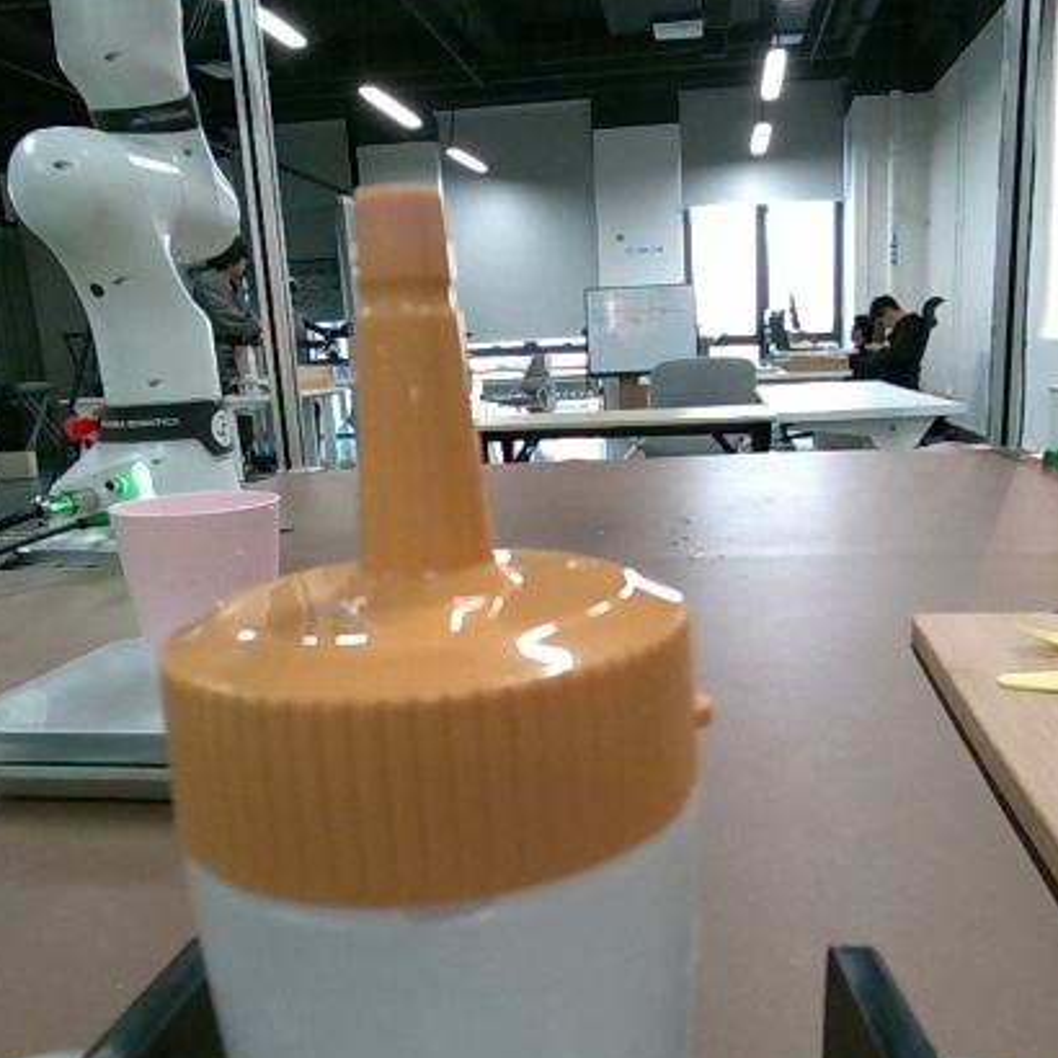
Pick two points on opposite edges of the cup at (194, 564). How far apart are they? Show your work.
Actual span ≈ 6.6 cm
Opposite edges: (128, 581), (276, 544)
Apparent span = √((276 - 128)² + (581 - 544)²) = 153 px
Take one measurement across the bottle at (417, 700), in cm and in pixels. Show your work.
Actual span ≈ 4.9 cm
Opposite edges: (166, 700), (698, 700)
Apparent span = 698 - 166 = 532 px
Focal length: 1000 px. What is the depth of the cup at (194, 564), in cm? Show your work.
Distance = focal length × actual span / apparent span = 1000 × 6.6 / 153 = 43.1 cm
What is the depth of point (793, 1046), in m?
0.268
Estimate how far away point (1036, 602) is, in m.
0.689
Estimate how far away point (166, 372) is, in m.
0.973
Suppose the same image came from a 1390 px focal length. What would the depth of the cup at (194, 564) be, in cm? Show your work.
Distance = focal length × actual span / apparent span = 1390 × 6.6 / 153 = 60.0 cm
